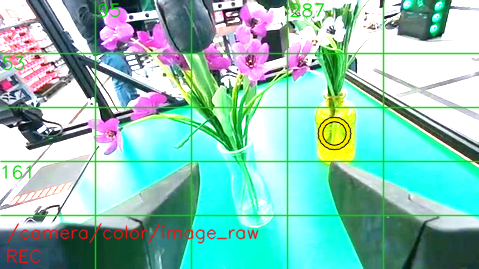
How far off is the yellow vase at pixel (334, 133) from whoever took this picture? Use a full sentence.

The photo places the yellow vase at pixel (334, 133) at a depth of 40.3 cm.

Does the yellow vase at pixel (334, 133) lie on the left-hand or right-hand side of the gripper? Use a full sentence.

To line up with the yellow vase at pixel (334, 133), the gripper must shift right.

